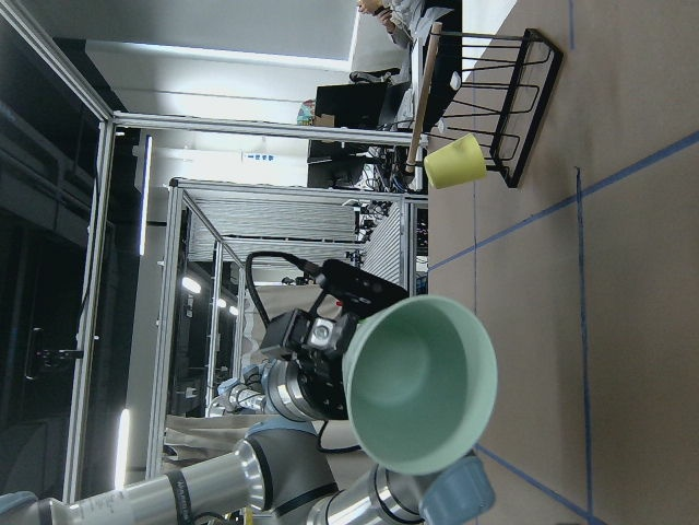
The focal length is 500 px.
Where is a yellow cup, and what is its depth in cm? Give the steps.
Pixel: (457, 163)
Endpoints: (426, 173), (482, 153)
Size in the image = sqrt((482 - 426)^2 + (173 - 153)^2) = 59 px
Actual size ≈ 9.3 cm
Distance = focal length * actual size / size in the image = 500 * 9.3 / 59 = 78.8 cm
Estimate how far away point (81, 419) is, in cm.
126.8
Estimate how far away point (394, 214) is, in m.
2.23
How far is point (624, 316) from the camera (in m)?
0.56
